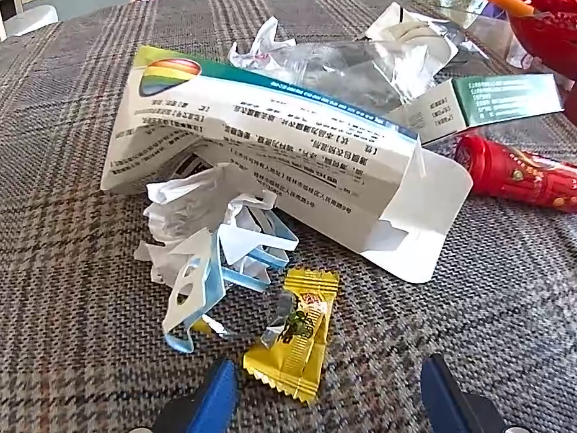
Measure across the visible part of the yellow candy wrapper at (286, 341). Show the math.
Physical size: about 4.4 cm
Opposite edges: (277, 392), (301, 268)
Size in pixels = sqrt((301 - 277)^2 + (392 - 268)^2) = 126 px
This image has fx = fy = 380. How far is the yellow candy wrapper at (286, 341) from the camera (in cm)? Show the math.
Depth = focal length * physical size / size in pixels = 380 * 4.4 / 126 = 13.3 cm
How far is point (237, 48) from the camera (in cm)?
26.8
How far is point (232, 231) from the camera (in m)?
0.120
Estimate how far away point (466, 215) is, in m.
0.189
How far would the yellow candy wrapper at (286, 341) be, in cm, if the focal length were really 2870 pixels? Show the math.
Depth = focal length * physical size / size in pixels = 2870 * 4.4 / 126 = 100.2 cm
